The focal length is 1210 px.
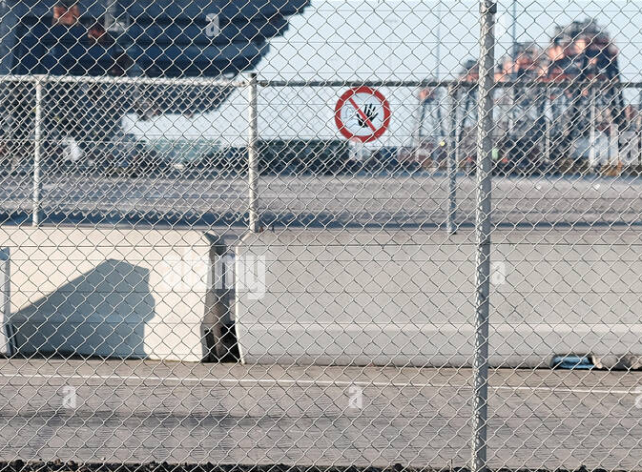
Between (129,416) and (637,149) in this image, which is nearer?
(129,416)

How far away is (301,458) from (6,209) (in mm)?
9162

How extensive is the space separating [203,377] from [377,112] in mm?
2326

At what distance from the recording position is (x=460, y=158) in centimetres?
1540

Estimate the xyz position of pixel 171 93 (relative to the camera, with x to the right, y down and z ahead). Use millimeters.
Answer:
(-2306, -2185, 18624)

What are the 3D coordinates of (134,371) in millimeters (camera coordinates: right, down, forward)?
(-1424, 1031, 9095)

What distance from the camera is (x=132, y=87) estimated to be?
15872mm

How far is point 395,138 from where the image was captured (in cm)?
1070

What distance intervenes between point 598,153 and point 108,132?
6.45 m

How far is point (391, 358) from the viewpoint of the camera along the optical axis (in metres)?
9.39

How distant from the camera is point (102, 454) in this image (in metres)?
6.62

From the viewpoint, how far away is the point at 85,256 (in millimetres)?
9839

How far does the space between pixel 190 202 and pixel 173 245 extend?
4.20 m

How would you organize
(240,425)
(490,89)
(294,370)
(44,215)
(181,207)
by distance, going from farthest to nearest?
(44,215) > (181,207) > (294,370) > (240,425) > (490,89)

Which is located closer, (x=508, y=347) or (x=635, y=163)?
(x=508, y=347)

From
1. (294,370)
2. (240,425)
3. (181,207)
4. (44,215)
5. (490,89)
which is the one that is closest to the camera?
(490,89)

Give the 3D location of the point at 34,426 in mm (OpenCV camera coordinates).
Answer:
(-1758, 1170, 7259)

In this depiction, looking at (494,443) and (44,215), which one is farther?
(44,215)

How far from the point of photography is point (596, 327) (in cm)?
946

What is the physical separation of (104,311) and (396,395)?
2567 mm

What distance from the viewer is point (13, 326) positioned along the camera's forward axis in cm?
964

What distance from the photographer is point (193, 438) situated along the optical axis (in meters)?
7.15

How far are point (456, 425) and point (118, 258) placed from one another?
3397 millimetres
